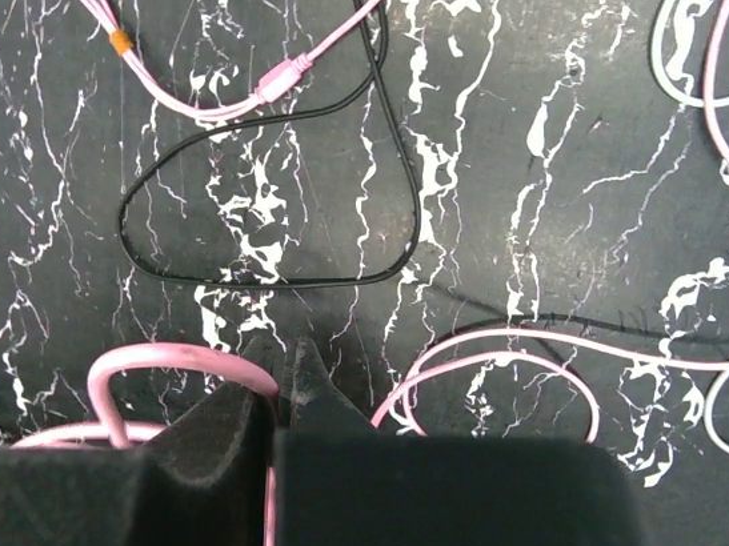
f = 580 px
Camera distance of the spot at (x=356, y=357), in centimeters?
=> Roughly 38.8 cm.
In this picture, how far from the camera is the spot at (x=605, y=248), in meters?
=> Roughly 0.341 m.
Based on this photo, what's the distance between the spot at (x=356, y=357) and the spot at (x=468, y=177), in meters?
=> Roughly 0.138 m.
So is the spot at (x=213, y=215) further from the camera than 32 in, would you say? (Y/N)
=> N.
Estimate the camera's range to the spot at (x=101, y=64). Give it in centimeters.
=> Roughly 33.7 cm.
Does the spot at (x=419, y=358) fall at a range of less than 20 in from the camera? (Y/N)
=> Y.
